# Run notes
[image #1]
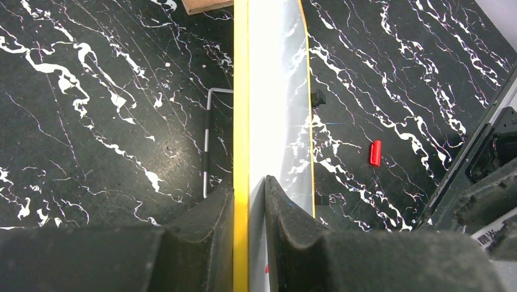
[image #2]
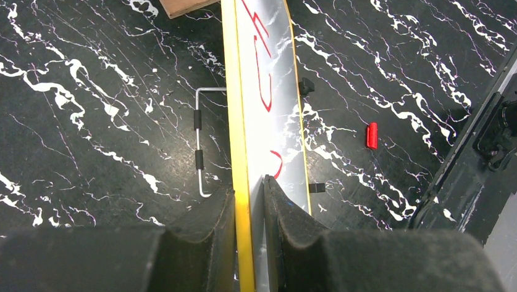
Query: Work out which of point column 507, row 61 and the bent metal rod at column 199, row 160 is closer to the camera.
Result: the bent metal rod at column 199, row 160
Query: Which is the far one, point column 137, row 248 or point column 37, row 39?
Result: point column 37, row 39
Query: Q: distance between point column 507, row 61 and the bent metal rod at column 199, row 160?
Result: 61.5 centimeters
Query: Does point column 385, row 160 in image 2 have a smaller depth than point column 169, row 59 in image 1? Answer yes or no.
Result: no
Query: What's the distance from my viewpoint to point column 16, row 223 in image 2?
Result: 30.9 centimeters
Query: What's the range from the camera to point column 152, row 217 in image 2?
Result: 34.2 centimeters
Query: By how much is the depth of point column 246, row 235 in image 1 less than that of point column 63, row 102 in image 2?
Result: 22.6 centimeters
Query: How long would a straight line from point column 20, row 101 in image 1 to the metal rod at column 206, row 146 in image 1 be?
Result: 21.9 centimeters
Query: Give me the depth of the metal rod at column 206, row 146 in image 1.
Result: 35.6 centimeters
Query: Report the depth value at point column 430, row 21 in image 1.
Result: 52.8 centimeters
